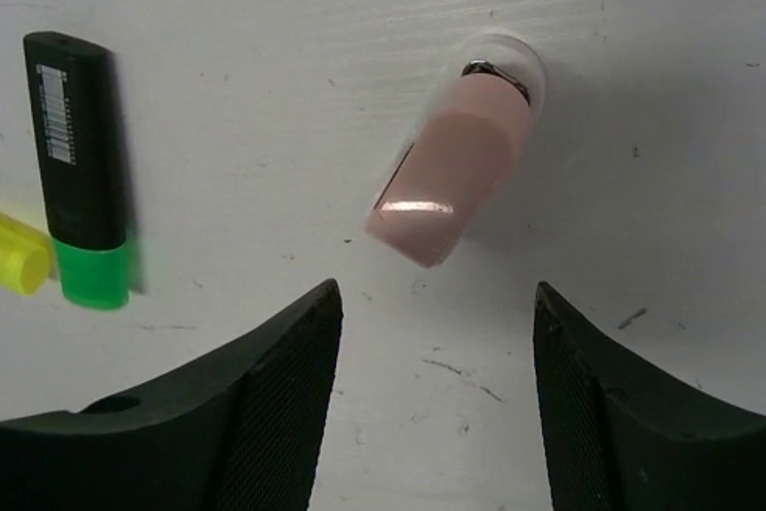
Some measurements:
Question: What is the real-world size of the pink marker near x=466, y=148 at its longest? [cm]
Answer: 6.4

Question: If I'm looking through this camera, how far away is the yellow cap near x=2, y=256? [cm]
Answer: 23.3

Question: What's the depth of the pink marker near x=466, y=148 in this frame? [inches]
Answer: 5.3

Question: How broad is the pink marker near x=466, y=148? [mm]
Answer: 23

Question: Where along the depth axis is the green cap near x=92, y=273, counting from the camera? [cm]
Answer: 22.5

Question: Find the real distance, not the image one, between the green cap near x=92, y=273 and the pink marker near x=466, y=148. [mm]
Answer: 168

